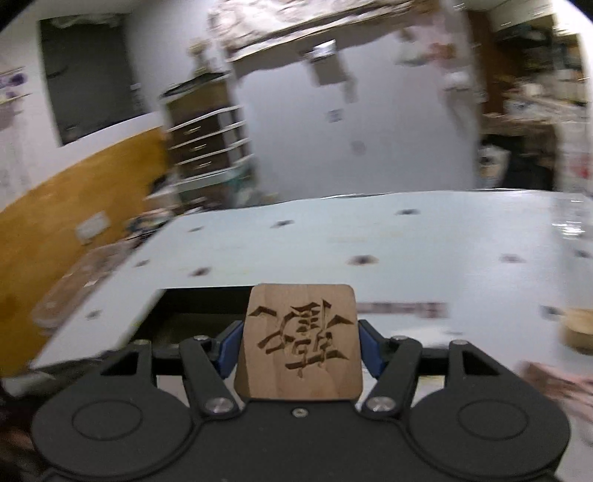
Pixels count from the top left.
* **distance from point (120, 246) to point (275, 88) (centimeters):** 99
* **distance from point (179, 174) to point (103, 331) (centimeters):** 120
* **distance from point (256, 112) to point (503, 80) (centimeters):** 291
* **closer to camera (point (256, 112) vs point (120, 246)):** point (120, 246)
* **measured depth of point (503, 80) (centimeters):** 201
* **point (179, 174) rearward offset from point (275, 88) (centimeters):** 23
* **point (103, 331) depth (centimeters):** 40
